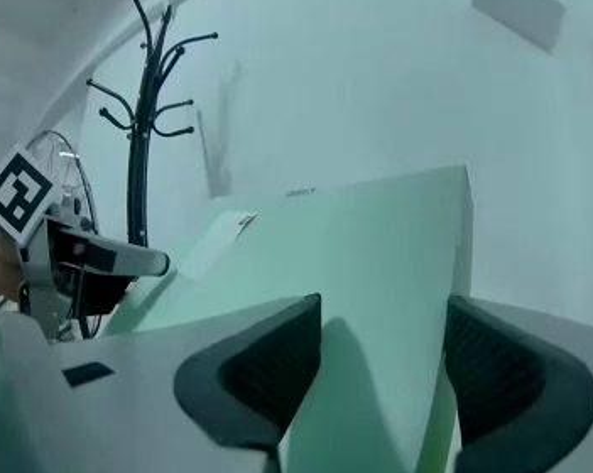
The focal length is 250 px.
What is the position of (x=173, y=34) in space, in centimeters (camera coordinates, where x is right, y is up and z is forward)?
(-62.5, 83.8, 94.3)

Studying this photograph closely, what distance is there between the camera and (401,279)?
0.111m

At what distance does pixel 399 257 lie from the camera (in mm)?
116

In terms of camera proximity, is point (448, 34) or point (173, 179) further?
point (173, 179)

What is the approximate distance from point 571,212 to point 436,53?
0.478 meters

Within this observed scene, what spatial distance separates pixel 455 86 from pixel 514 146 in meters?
0.190

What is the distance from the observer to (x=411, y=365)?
0.093 meters

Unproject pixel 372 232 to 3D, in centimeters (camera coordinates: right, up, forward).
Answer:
(3.9, 0.1, 13.1)

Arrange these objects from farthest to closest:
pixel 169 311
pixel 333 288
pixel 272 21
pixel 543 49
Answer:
pixel 272 21, pixel 543 49, pixel 169 311, pixel 333 288

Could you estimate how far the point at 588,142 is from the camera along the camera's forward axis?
237 mm

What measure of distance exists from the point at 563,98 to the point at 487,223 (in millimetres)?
330

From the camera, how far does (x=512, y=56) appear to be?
330mm

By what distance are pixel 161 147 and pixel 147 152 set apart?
13.72 inches

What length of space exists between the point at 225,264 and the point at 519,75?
0.639 metres

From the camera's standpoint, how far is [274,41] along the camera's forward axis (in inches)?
25.85

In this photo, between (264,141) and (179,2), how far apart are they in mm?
1000

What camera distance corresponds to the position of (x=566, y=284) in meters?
0.343

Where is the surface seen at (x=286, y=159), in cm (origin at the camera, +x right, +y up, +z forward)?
(-3.2, 19.7, 66.2)

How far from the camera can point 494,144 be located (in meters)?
0.393

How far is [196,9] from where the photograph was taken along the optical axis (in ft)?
2.831

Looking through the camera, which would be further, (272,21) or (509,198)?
(272,21)

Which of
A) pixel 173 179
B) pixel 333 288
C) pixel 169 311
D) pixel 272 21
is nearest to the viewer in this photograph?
pixel 333 288

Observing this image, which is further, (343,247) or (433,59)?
(433,59)
